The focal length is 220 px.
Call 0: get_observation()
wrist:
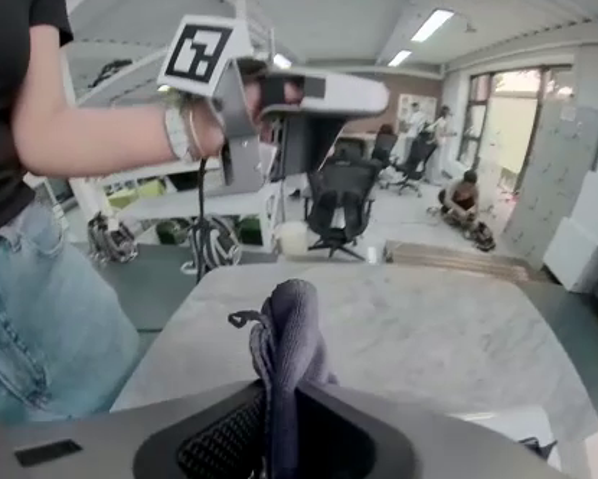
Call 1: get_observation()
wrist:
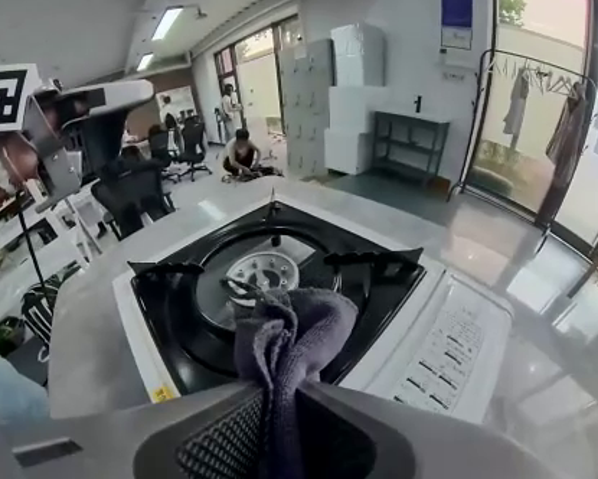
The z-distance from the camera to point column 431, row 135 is 2.0 m.
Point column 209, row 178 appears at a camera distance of 3.7 m.
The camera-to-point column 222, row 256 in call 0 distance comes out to 1.4 m.
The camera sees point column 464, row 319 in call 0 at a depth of 0.3 m.
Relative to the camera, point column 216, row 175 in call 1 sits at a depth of 3.7 m.
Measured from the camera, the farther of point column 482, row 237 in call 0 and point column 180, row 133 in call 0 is point column 482, row 237 in call 0.
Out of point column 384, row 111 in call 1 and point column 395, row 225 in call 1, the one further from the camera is point column 384, row 111 in call 1.
